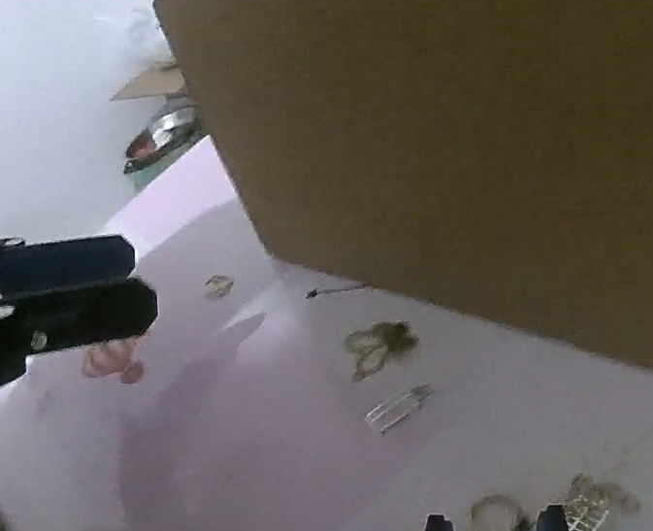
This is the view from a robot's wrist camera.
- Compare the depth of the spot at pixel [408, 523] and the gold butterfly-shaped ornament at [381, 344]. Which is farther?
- The gold butterfly-shaped ornament at [381, 344] is the farther one.
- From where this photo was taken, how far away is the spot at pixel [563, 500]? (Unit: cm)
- About 12.1 cm from the camera.
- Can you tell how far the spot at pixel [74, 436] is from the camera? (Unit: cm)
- It's 21.7 cm away.
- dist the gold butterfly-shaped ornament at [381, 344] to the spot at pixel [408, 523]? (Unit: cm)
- Looks like 6.3 cm.
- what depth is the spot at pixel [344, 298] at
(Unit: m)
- Somewhere near 0.208 m.
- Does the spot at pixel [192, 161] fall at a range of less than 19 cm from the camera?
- no
